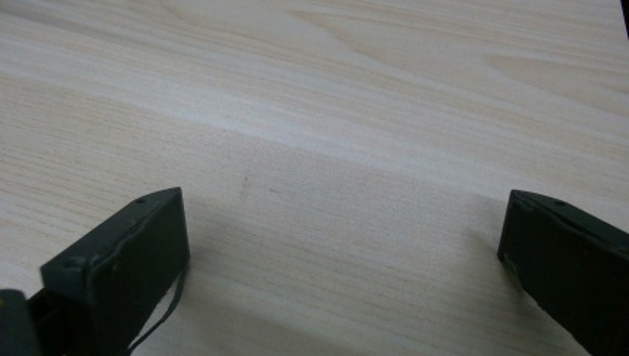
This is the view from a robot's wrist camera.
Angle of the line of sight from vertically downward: 27 deg
